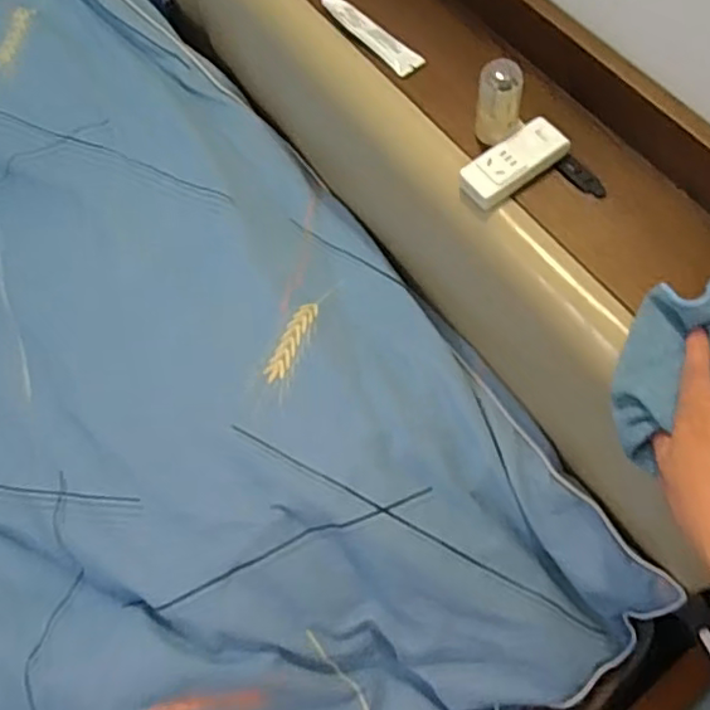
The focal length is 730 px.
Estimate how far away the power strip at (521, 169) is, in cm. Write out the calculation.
Edges: (467, 196), (559, 130)
True size ≈ 9.4 cm
Size in pixels = √((559 - 467)² + (196 - 130)²) = 113 px
Distance from the camera = focal length · true size / size in pixels = 730 · 9.4 / 113 = 60.7 cm
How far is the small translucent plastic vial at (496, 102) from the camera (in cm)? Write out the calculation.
Edges: (501, 57), (493, 146)
True size ≈ 7.4 cm
Size in pixels = √((501 - 493)² + (146 - 57)²) = 89 px
Distance from the camera = focal length · true size / size in pixels = 730 · 7.4 / 89 = 60.7 cm
